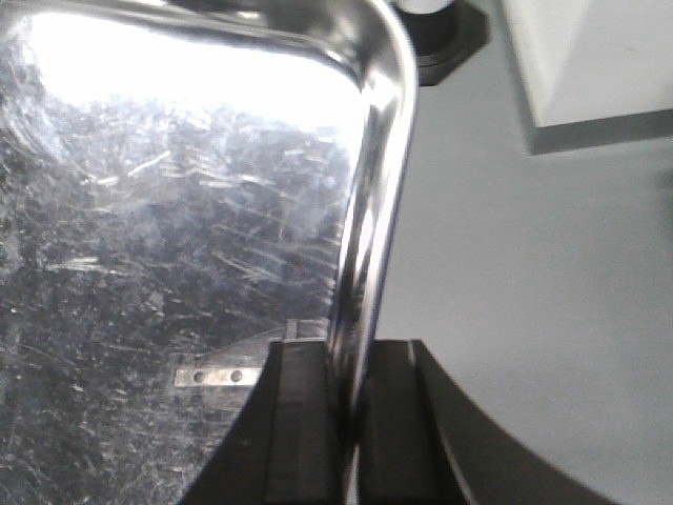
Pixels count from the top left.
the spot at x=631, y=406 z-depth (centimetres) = 99.3
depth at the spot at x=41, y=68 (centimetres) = 16.1
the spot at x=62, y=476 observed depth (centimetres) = 15.5
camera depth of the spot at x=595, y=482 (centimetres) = 98.9
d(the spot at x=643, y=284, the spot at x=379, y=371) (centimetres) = 110.7
